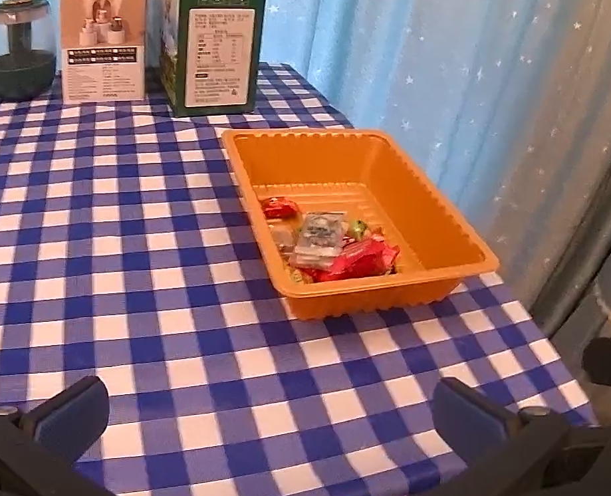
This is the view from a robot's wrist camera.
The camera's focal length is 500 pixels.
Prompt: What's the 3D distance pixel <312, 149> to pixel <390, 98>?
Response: 0.583 meters.

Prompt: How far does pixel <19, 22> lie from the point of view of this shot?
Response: 0.642 meters.

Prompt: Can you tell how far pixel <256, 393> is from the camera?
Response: 0.369 meters.

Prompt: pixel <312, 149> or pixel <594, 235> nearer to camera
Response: Pixel <312, 149>.

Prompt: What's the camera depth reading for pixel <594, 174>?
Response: 1.159 meters.

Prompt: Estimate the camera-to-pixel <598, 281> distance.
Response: 1.257 meters.

